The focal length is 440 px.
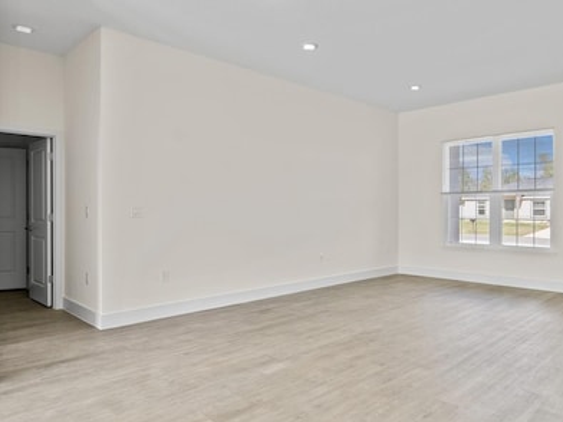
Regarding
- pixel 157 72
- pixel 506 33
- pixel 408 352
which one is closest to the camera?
pixel 408 352

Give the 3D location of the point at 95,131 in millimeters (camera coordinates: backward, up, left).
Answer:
(-4569, 770, 1762)

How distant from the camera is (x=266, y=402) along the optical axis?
264 centimetres

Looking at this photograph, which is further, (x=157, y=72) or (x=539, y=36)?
(x=157, y=72)

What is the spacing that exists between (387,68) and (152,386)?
13.7 feet

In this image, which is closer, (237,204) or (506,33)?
(506,33)

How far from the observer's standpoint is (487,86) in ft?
18.9

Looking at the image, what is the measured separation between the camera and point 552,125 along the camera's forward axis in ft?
18.3

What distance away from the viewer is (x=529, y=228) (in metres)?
5.92

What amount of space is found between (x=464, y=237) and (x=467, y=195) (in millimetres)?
672

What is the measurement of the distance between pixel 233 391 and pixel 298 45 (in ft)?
11.1

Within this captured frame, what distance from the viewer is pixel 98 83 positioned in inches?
178

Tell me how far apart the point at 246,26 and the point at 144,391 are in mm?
3165

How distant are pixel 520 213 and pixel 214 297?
4.40m

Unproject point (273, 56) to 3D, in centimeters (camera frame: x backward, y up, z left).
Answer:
(-500, 172, 7)

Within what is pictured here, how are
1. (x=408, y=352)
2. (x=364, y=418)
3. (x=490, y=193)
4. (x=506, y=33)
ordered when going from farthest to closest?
(x=490, y=193)
(x=506, y=33)
(x=408, y=352)
(x=364, y=418)

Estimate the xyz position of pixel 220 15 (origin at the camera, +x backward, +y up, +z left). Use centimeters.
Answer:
(-398, 171, 51)

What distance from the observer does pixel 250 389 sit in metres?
2.84

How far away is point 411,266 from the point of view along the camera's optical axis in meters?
7.38

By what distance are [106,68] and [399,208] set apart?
5.02 meters

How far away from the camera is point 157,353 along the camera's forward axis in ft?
11.9

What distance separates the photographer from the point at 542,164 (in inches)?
227

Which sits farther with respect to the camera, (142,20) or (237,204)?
(237,204)
